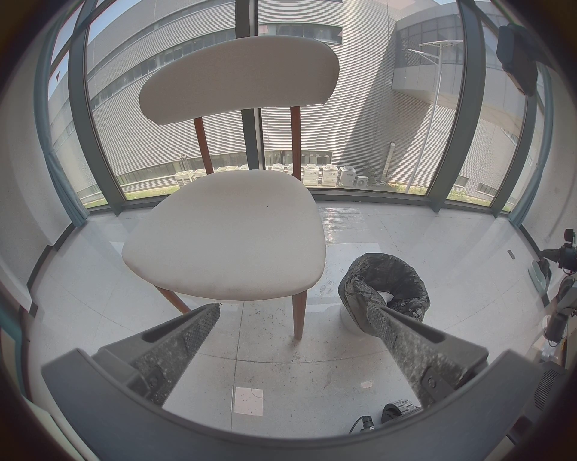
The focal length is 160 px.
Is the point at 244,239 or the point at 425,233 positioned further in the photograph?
the point at 425,233

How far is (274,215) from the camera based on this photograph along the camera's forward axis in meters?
0.27

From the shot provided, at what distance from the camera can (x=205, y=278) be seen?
0.19m

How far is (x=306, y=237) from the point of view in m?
0.24

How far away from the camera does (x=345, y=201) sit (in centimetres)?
112.3

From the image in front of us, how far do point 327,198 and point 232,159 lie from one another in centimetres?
71.0

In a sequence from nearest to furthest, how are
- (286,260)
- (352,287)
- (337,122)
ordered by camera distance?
(286,260), (352,287), (337,122)

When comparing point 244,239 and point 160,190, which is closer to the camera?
point 244,239

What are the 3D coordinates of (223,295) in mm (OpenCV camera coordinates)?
(-81, 82, 179)

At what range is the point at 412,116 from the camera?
721 millimetres

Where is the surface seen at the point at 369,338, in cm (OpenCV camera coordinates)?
(30.1, 40.3, 46.5)

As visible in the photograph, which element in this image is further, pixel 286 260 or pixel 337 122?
pixel 337 122

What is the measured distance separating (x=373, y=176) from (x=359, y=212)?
0.996ft

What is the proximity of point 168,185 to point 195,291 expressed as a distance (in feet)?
4.09

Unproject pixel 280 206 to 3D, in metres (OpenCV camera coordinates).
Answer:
(-0.014, -0.044, 0.288)

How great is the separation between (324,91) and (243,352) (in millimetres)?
754

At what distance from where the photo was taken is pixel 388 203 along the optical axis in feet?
3.71

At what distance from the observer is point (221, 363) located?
39.7 cm

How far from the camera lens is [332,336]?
0.48 m

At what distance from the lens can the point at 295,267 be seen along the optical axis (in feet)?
0.64

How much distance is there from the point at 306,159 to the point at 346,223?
493mm

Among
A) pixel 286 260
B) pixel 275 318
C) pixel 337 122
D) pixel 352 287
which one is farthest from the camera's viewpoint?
pixel 337 122

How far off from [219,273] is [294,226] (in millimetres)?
132
